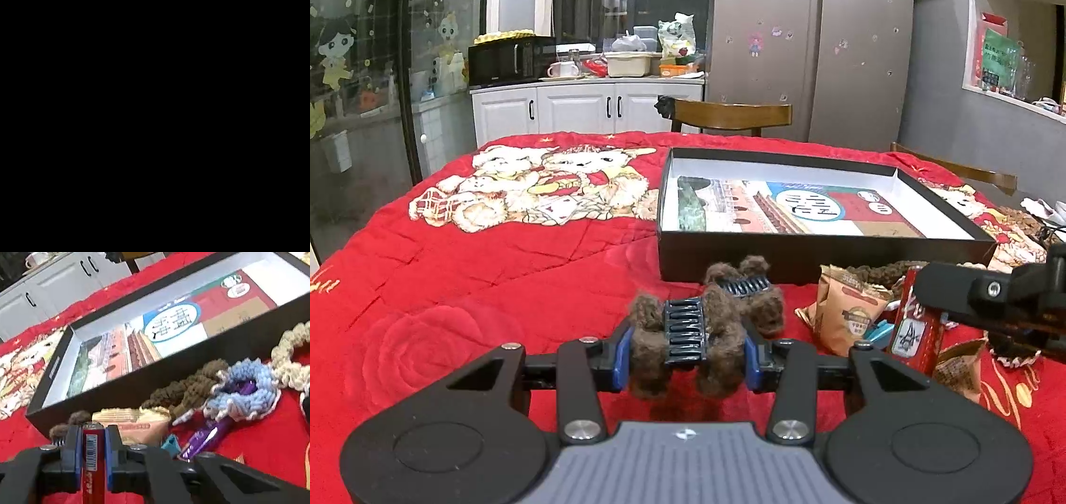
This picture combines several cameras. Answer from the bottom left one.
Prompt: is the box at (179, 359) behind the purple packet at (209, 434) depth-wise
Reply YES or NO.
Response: YES

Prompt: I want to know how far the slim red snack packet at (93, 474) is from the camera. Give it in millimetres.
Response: 111 mm

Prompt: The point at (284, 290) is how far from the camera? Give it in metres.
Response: 0.321 m

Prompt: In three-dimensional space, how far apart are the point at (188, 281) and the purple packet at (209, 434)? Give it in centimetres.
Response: 27.9 cm

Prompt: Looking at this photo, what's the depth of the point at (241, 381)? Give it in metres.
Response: 0.241 m

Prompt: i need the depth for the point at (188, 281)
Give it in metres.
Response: 0.436 m

